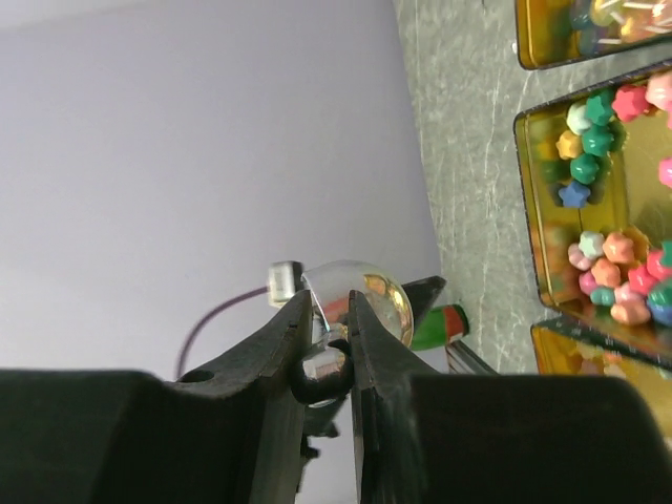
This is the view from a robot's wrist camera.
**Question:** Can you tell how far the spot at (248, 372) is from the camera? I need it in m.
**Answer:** 0.078

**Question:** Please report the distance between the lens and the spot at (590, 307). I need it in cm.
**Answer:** 33.3

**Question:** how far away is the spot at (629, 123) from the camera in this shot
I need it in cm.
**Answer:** 28.8

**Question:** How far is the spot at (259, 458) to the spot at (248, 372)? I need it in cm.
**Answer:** 1.9

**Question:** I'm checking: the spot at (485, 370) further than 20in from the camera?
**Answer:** yes

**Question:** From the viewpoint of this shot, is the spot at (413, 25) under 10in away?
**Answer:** no

